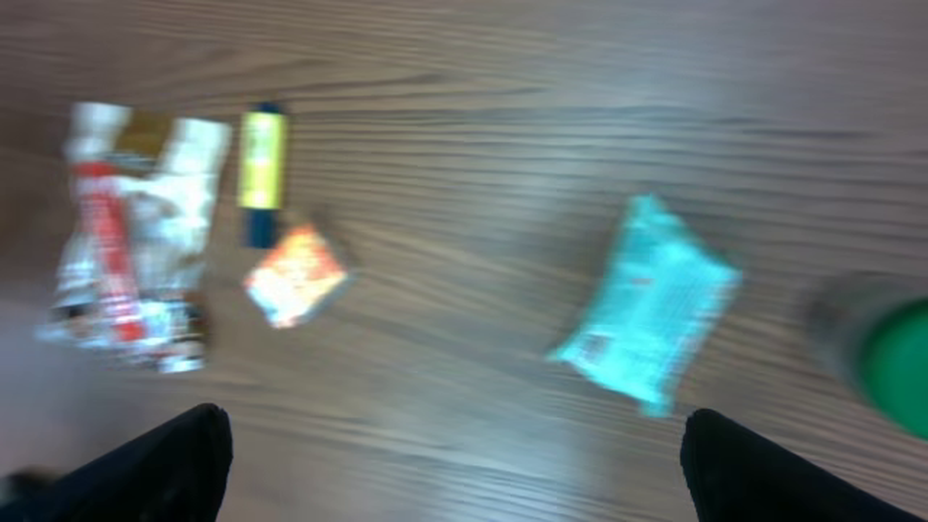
Is the green-lidded jar positioned less than 5 inches from the arm's fingertips? Reply YES or NO.
Answer:
NO
